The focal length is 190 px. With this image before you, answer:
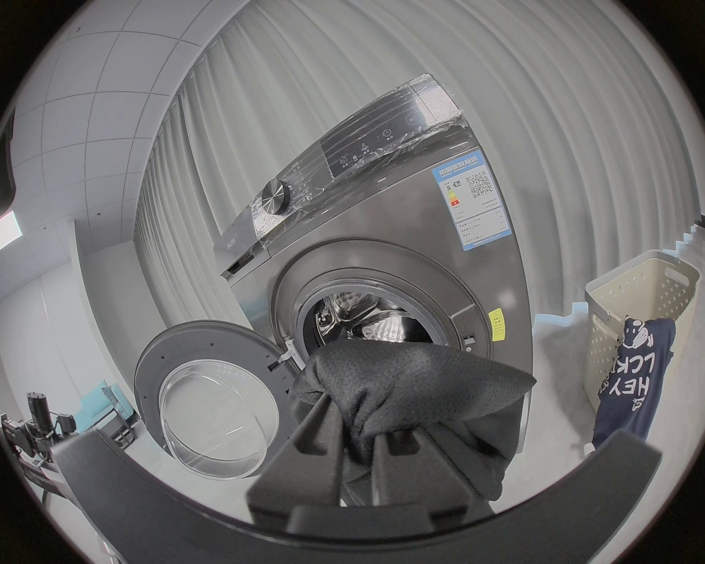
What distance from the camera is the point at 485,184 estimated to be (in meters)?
0.184

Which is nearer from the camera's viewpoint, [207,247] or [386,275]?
[386,275]

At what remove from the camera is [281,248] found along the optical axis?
0.330 m

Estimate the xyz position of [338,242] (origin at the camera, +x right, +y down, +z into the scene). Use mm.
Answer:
(-23, -61, 293)

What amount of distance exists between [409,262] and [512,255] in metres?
0.138

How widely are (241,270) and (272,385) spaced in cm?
28.0

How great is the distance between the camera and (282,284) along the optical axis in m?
0.379

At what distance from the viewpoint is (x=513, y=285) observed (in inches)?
8.17

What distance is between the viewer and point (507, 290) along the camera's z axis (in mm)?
212

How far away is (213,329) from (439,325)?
445mm

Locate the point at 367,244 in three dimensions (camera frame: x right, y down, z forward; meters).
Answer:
(0.021, -0.054, 0.277)

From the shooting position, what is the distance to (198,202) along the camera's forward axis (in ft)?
3.650

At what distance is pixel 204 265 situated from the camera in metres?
1.314

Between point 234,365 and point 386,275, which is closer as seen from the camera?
point 386,275

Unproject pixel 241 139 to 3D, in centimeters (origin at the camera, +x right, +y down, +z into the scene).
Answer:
(-64.5, -81.5, 83.9)

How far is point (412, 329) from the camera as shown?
0.628 meters

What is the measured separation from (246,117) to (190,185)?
0.775 meters

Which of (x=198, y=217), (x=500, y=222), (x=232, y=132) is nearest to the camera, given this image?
(x=500, y=222)

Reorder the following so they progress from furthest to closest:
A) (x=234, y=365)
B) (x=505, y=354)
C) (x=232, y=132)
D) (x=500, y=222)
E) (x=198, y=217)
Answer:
1. (x=198, y=217)
2. (x=232, y=132)
3. (x=234, y=365)
4. (x=505, y=354)
5. (x=500, y=222)

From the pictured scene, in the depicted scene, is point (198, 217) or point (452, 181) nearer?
point (452, 181)

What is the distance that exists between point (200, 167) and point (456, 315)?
1716 mm

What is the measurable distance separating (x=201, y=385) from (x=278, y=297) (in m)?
0.265

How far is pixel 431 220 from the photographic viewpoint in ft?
0.738
